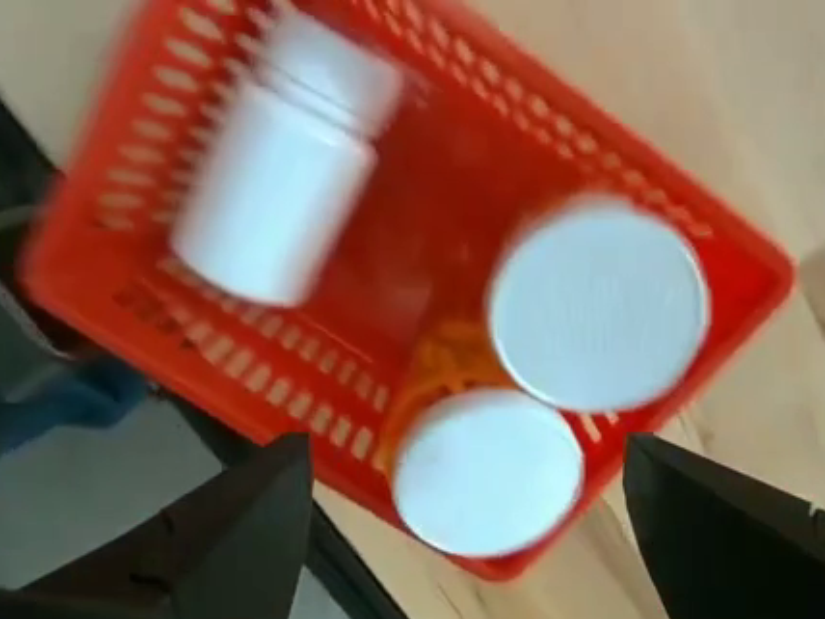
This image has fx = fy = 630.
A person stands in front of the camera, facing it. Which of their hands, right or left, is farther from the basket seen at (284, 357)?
Left
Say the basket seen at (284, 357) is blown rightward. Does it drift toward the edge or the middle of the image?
The middle
